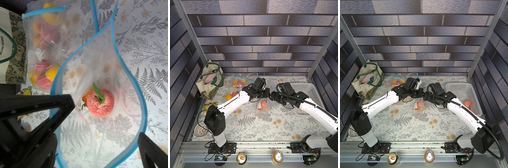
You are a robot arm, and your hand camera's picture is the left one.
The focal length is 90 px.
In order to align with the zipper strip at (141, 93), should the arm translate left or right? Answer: right
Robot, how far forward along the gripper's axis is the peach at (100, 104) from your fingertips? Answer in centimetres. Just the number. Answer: 13.1
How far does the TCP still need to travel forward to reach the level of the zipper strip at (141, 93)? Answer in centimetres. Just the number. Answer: 15.0
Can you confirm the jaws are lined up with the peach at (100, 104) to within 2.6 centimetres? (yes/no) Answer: no
